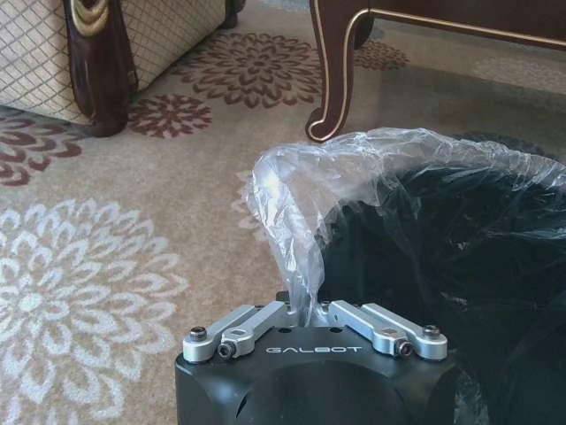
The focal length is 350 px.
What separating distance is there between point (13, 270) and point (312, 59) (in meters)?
1.123

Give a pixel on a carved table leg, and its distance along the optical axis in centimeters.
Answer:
(332, 80), 80.2 centimeters

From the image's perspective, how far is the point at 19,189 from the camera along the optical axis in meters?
0.706

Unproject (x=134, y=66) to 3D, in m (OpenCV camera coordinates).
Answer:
(-0.376, -0.378, 0.870)

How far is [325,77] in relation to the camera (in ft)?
2.635

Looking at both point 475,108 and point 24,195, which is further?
point 475,108

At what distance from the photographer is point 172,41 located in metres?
1.021

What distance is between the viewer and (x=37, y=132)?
0.840 m

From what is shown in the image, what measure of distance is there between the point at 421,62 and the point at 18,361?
1515mm

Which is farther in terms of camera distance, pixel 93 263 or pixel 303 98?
pixel 303 98

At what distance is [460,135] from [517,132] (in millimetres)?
206

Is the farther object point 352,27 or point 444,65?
point 444,65

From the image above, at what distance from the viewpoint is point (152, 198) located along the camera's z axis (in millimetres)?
722

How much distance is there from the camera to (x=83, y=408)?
0.448 m

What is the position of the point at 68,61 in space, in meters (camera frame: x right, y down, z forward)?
(-0.430, -0.310, 0.687)

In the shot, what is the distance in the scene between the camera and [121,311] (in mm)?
546

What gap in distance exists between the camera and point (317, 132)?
2.965 ft

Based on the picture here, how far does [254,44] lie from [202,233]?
38.15 inches
